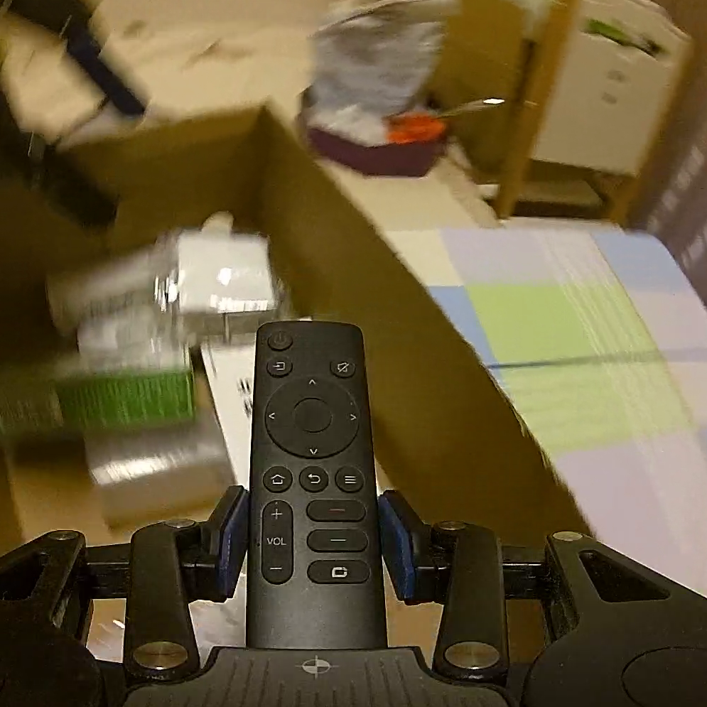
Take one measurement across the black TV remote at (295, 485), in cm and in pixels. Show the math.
Physical size ≈ 3.0 cm
Edges: (250, 485), (374, 485)
Size in the image = 374 - 250 = 124 px
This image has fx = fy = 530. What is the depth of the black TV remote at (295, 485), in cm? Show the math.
Distance from the camera = focal length * physical size / size in the image = 530 * 3.0 / 124 = 12.8 cm
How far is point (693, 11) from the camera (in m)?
0.95
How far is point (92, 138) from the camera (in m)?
0.24
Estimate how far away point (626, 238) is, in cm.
45.9
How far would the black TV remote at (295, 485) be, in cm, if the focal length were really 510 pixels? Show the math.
Distance from the camera = focal length * physical size / size in the image = 510 * 3.0 / 124 = 12.3 cm
